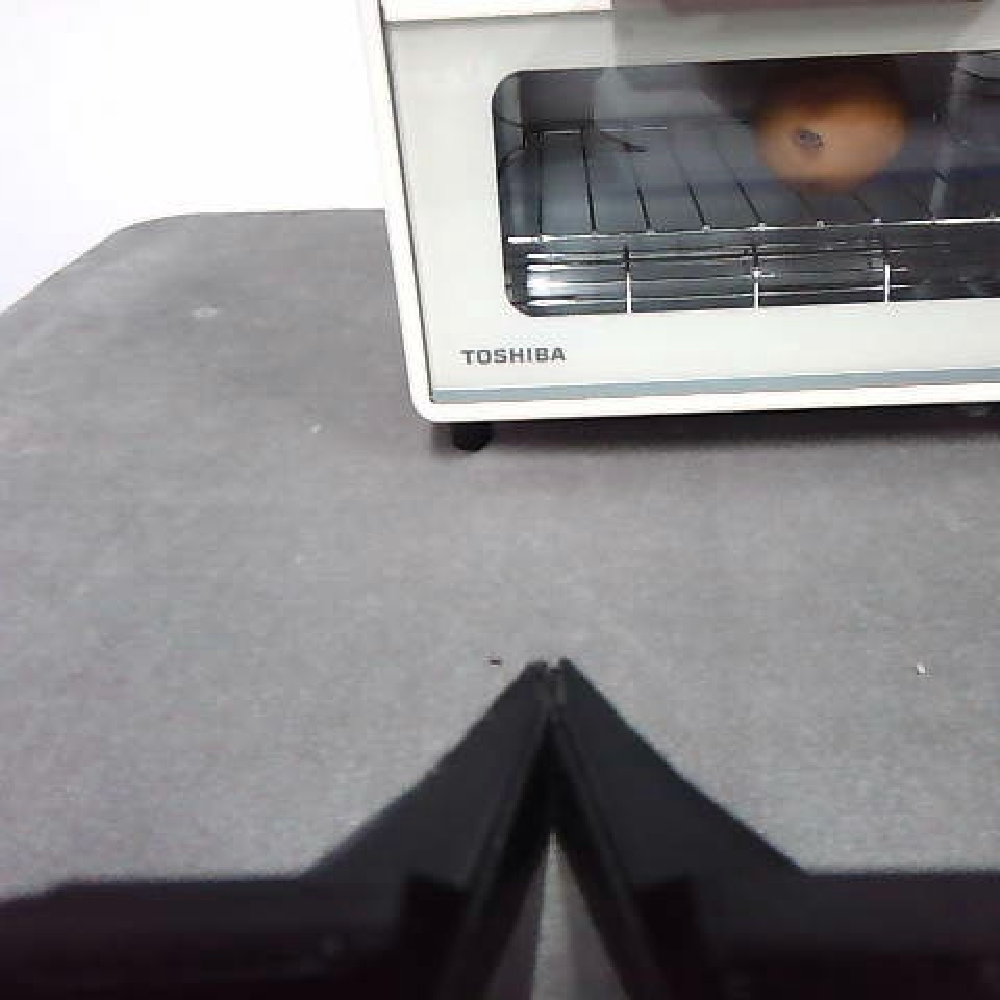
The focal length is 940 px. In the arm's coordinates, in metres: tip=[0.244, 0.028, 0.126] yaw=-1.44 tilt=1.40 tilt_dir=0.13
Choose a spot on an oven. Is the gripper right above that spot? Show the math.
Oven: pixel (786, 313)
Going straight down, the gripper lands: below the image
Gap right in the image ≈ 0.091 m
Gap up in the image ≈ 0.263 m
Image right, in the arm's axes = (cos(yaw), sin(yaw)) = (cos(-1.44), sin(-1.44)) = (0.130, -0.991)
Image up, in the arm's axes = (-sin(yaw), cos(yaw)) = (0.991, 0.130)
Move = gap right × image right + gap up × image up = 0.091 × (0.130, -0.991) + 0.263 × (0.991, 0.130) = (0.272, -0.056) m
Target = tip + move = (0.244, 0.028) + (0.272, -0.056) = (0.516, -0.028) m
Length of the move = √(0.272² + (-0.056)²) = 0.278 m
Lined up (within 0.02 m)? 0.278 ≥ 0.02, so no
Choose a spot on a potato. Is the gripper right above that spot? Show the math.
Potato: pixel (832, 128)
Going straight down, the gripper lands: below the image
Gap right in the image ≈ 0.100 m
Gap up in the image ≈ 0.260 m
Image right, in the arm's axes = (cos(yaw), sin(yaw)) = (cos(-1.44), sin(-1.44)) = (0.130, -0.991)
Image up, in the arm's axes = (-sin(yaw), cos(yaw)) = (0.991, 0.130)
Move = gap right × image right + gap up × image up = 0.100 × (0.130, -0.991) + 0.260 × (0.991, 0.130) = (0.271, -0.065) m
Target = tip + move = (0.244, 0.028) + (0.271, -0.065) = (0.515, -0.037) m
Length of the move = √(0.271² + (-0.065)²) = 0.279 m
Lined up (within 0.02 m)? 0.279 ≥ 0.02, so no
